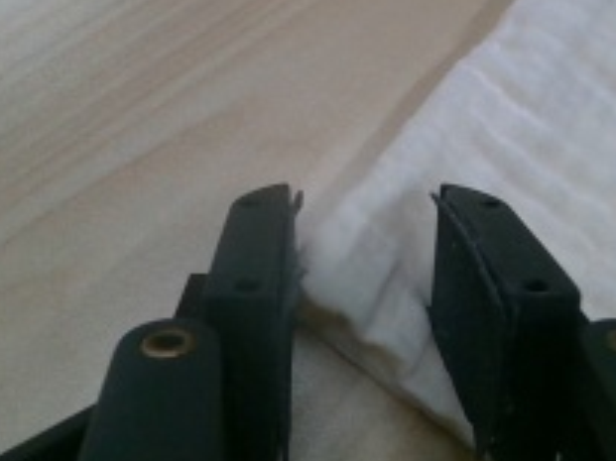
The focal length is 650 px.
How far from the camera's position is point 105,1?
0.140 metres

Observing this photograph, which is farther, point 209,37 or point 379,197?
point 209,37

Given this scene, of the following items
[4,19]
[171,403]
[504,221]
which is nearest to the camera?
[171,403]

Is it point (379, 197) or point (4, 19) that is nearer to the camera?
point (379, 197)

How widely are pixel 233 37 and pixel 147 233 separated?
50 millimetres

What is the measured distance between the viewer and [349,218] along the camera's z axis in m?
0.101

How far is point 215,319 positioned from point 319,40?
0.087m

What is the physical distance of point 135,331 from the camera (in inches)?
2.77

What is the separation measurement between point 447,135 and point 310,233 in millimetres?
36

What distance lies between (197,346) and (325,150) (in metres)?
0.068

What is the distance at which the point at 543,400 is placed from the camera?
0.074m

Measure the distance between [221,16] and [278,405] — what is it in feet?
0.318

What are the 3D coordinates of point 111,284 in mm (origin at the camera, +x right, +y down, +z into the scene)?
(-34, 9, 112)

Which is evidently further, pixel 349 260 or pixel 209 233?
pixel 209 233

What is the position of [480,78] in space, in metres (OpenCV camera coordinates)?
(0.037, -0.033, 0.137)

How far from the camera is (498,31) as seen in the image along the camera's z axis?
14.4 centimetres

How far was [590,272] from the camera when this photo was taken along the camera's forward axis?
10.4 centimetres

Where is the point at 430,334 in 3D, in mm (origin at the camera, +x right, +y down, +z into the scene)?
(18, 15, 95)

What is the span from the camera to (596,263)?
0.347 ft

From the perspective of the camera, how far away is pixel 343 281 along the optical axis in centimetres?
9.5

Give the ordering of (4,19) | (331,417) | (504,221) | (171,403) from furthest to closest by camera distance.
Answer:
(4,19) > (331,417) > (504,221) > (171,403)

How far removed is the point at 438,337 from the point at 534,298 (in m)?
0.024

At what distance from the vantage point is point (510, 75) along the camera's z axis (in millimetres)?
138
